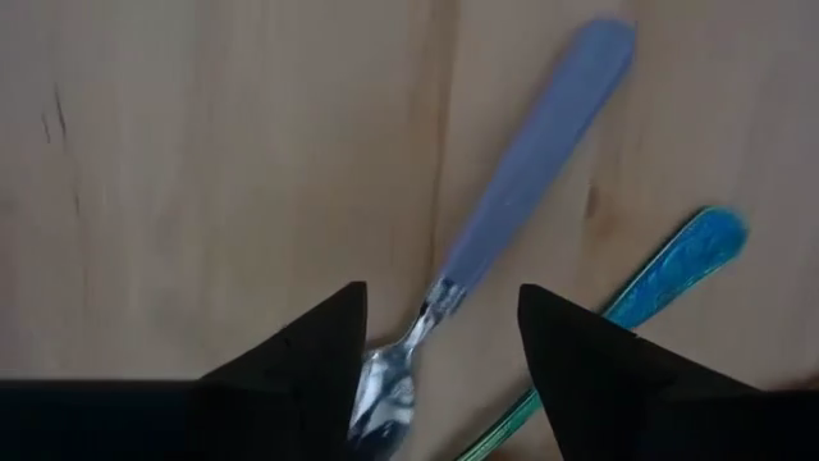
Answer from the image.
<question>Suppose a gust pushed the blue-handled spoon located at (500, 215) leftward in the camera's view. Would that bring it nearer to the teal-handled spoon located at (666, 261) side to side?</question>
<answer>No</answer>
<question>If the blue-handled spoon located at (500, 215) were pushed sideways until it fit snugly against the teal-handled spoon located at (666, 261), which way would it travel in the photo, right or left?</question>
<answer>Right</answer>
